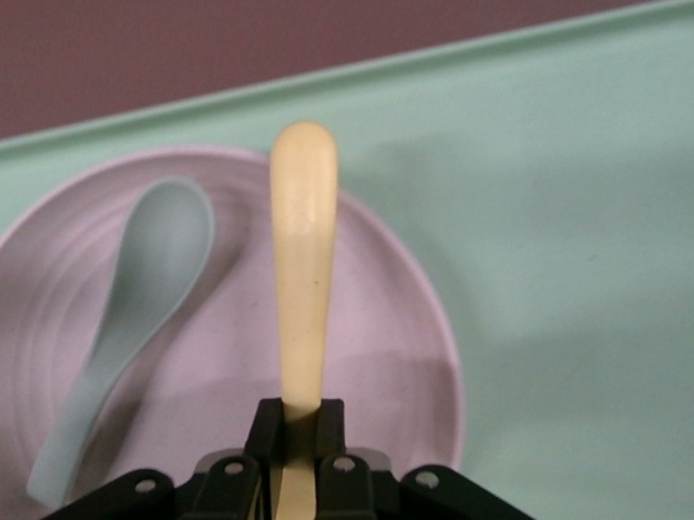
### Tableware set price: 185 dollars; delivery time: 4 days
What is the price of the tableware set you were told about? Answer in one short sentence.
The tableware set costs 185 dollars.

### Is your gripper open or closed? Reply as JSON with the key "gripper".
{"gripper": "closed"}

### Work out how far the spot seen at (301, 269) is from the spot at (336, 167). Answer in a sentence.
The 3D distance between the spot seen at (301, 269) and the spot at (336, 167) comes to 2.7 centimeters.

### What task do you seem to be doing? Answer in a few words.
Moving a utensil at a plate

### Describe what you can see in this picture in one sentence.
A black gripper holds a pale yellow utensil handle above a round pink dish with a grey spoon in it, set on a light green tray against a dull reddish-brown background.

